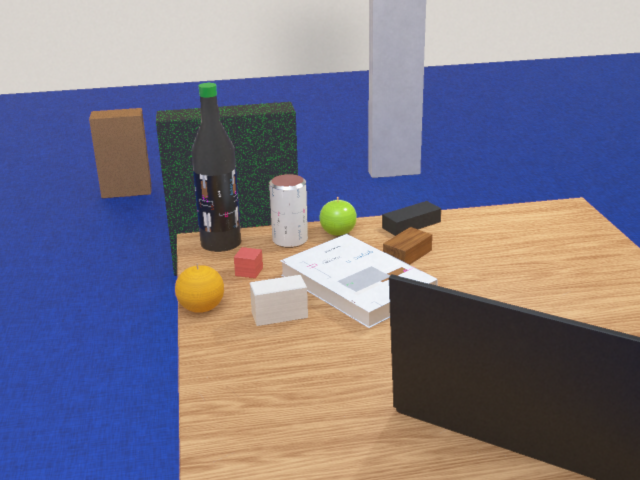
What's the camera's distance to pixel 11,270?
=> ~3.33 m
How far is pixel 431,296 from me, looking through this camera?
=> ~0.93 m
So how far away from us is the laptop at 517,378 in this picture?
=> ~0.93 m
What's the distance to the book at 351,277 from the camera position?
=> ~1.33 m
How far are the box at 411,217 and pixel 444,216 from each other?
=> ~0.10 m
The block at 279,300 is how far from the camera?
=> ~1.25 m
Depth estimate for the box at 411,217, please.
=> ~1.53 m
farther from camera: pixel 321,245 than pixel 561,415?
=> yes
